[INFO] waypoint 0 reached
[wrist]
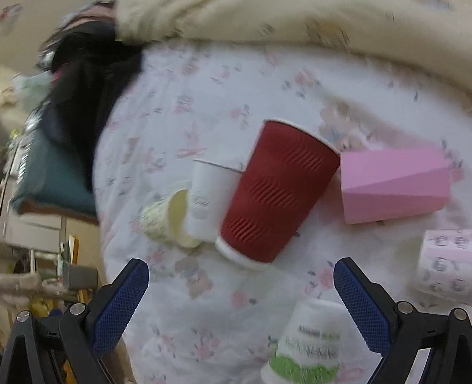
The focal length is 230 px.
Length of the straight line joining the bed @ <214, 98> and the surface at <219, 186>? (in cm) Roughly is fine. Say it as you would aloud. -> nineteen centimetres
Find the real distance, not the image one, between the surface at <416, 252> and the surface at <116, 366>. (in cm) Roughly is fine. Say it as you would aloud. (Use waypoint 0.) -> one hundred sixty-seven centimetres
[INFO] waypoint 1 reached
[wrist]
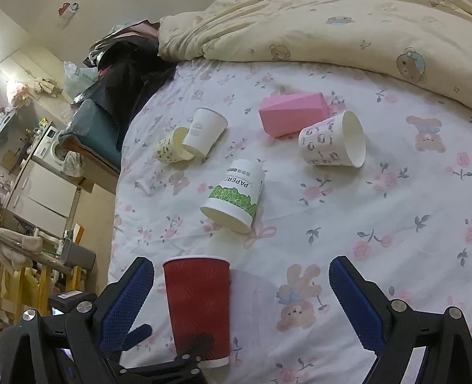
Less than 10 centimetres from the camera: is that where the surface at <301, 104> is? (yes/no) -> no
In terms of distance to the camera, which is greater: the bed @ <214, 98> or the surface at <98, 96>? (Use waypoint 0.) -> the surface at <98, 96>
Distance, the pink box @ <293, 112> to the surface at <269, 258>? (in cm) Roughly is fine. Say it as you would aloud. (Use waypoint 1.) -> twenty-one centimetres
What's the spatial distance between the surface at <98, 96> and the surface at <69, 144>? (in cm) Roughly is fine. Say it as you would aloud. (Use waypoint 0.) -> thirty centimetres
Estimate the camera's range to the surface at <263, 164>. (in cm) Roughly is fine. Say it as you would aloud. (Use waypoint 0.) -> nineteen centimetres
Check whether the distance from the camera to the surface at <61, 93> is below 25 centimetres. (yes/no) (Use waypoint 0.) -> no
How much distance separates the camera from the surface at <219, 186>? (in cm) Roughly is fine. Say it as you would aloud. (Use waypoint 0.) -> twenty-three centimetres
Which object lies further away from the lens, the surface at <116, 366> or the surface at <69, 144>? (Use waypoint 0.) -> the surface at <116, 366>
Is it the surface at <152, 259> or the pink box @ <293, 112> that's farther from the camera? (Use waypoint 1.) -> the surface at <152, 259>
